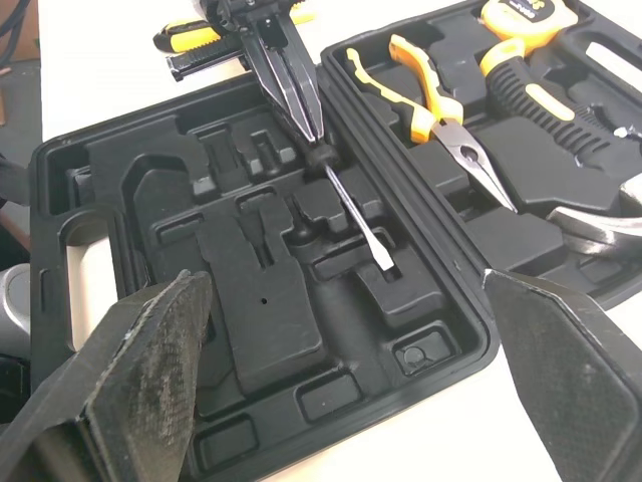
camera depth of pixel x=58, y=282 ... 19.4 cm.
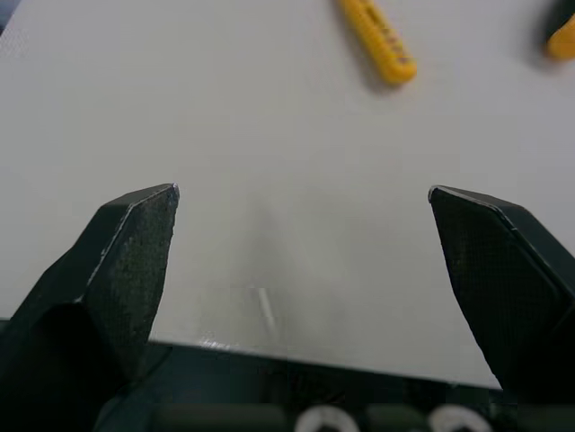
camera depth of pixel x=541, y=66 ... 20.0 cm.
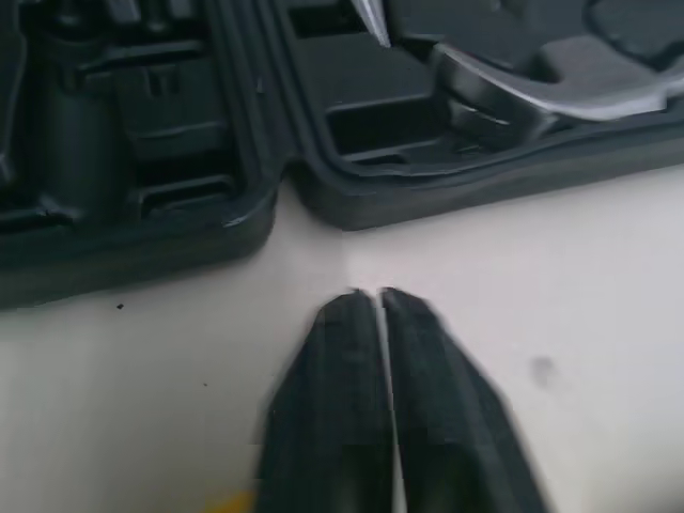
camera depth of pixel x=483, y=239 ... 13.2 cm.
